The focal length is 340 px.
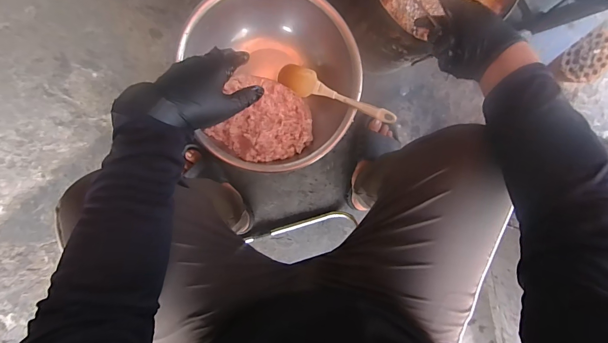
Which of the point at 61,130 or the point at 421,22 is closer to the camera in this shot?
the point at 421,22

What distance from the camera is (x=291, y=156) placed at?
608 millimetres

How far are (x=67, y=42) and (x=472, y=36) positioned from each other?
846 millimetres

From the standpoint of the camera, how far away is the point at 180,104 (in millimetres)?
353

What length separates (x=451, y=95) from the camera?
96.7cm

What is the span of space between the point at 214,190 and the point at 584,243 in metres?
0.637

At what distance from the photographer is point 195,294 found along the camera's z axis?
1.468 feet

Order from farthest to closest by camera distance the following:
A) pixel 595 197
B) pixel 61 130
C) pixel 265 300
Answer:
1. pixel 61 130
2. pixel 265 300
3. pixel 595 197

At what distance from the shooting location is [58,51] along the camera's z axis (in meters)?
0.783

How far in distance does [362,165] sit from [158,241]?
0.619m

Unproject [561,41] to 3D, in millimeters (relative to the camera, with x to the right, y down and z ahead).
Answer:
(682, -344, 889)

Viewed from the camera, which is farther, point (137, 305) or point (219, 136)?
point (219, 136)

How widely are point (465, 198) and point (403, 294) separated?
0.537ft

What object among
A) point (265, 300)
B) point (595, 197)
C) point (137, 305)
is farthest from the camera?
point (265, 300)

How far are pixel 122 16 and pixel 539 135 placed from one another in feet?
2.802

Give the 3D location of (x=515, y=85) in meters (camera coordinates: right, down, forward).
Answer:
(0.257, -0.104, 0.407)

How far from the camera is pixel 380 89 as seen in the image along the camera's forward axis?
37.50 inches

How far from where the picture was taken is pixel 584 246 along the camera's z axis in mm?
279

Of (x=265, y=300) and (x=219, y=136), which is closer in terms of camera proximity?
(x=265, y=300)

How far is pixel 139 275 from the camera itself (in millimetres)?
353

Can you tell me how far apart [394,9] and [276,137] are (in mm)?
298

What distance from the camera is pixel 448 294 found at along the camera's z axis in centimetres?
47.1

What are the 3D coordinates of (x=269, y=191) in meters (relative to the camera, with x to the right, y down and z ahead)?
(-0.096, 0.057, 0.944)
